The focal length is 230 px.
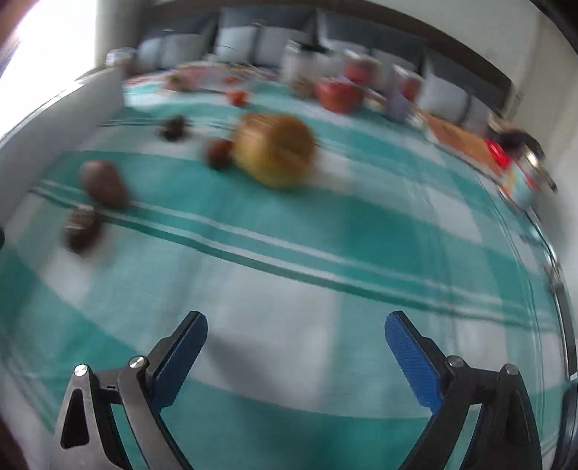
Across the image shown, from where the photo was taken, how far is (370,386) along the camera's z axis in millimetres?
94

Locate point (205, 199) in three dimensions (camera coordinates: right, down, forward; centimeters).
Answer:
(-6.1, -2.6, 15.9)

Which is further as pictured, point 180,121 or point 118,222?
point 180,121

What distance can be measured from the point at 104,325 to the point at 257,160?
0.476 ft

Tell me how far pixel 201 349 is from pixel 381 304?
105 mm

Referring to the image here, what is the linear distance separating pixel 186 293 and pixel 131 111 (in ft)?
1.123

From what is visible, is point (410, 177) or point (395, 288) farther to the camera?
point (410, 177)

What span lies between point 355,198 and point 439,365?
15.1 cm

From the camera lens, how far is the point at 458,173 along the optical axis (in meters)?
0.295

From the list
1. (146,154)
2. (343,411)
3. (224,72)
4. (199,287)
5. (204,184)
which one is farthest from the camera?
(224,72)

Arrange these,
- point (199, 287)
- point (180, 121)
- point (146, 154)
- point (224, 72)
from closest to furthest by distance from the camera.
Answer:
point (199, 287)
point (146, 154)
point (180, 121)
point (224, 72)

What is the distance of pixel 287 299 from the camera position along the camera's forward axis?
12.1 centimetres

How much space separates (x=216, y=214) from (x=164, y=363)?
10.7 cm

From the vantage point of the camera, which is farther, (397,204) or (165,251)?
(397,204)

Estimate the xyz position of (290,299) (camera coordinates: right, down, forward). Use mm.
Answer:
(1, 35, 121)

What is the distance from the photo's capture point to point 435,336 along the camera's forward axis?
0.116 metres

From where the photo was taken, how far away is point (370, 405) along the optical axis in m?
0.087

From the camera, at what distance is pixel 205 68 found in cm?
33.0

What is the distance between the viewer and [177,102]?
0.287 m

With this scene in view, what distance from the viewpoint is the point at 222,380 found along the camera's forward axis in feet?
0.287

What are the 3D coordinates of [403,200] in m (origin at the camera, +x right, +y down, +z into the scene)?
(0.110, -0.034, 0.201)

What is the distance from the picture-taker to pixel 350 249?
0.494 ft

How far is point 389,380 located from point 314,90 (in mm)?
453
